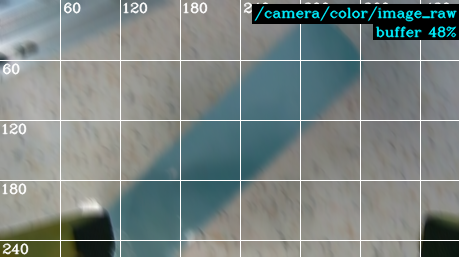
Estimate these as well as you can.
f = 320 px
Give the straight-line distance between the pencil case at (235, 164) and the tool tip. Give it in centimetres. 8.7 cm
